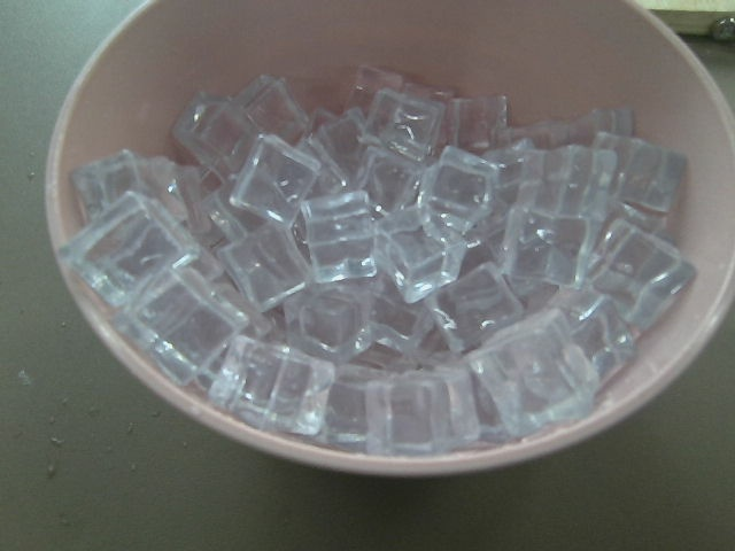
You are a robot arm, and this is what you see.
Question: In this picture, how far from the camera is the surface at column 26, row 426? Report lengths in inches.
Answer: 8.4 in.

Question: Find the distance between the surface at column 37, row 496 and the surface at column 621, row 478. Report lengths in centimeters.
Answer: 22.5 cm.

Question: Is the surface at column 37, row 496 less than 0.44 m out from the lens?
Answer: Yes.

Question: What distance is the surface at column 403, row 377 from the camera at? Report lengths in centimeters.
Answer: 14.8 cm.

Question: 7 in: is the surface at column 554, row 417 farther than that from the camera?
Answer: No.

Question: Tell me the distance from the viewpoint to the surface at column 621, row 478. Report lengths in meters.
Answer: 0.210 m.

